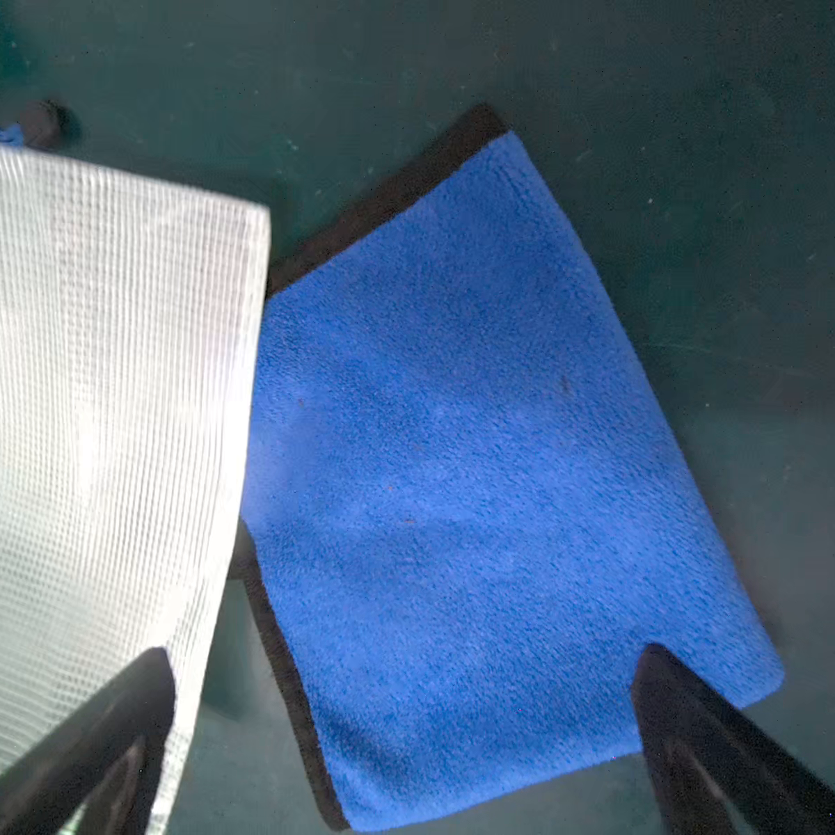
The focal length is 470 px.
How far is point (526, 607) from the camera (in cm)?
15.3
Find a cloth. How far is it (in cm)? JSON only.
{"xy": [474, 471], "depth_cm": 14.8}
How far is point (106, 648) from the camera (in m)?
0.185
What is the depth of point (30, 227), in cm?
16.2
